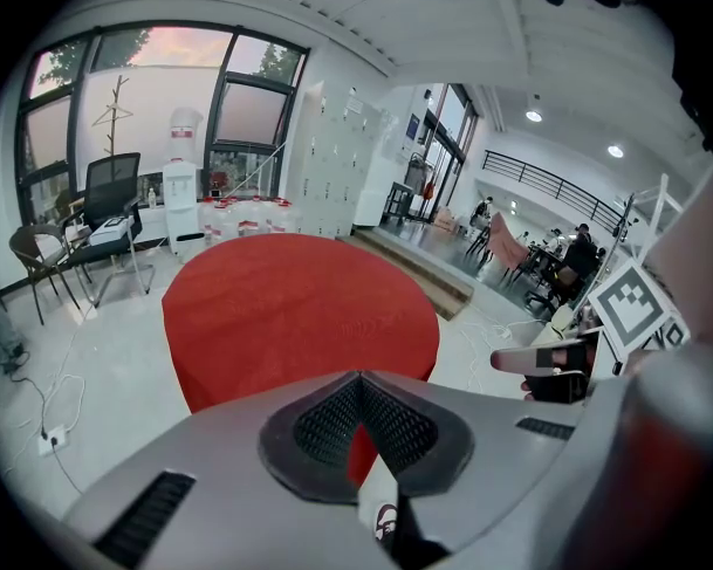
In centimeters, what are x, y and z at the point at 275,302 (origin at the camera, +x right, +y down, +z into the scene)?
(-12.0, 2.6, 24.7)

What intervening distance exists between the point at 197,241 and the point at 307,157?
1.310 meters

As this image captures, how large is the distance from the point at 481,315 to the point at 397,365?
1.988 meters

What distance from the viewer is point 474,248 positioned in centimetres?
290.2

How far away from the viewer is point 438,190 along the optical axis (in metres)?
4.517

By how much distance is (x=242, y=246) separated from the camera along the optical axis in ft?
1.193

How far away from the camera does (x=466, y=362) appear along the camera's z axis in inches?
42.70

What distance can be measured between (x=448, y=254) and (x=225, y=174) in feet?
10.256

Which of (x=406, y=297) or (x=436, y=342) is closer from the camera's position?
(x=436, y=342)

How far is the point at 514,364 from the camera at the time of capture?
6.34 inches

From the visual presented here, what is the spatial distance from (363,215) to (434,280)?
4.394 ft

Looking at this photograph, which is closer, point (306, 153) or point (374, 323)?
point (374, 323)

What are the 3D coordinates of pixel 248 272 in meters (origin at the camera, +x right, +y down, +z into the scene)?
(-0.195, -0.024, 0.290)

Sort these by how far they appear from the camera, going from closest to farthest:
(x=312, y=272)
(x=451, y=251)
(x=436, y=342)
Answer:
(x=436, y=342) < (x=312, y=272) < (x=451, y=251)

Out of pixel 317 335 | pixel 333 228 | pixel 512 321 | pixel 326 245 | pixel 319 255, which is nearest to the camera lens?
pixel 317 335

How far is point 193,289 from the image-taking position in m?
0.213

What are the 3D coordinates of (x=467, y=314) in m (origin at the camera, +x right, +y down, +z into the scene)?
(1.150, 0.303, 1.630)

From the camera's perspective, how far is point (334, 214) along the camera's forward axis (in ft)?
7.018

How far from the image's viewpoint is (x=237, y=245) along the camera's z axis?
14.27 inches

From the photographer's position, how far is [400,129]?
2.368 meters

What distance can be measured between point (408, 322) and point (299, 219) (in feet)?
6.312

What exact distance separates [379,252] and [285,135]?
6.460 feet

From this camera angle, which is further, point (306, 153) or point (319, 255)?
point (306, 153)
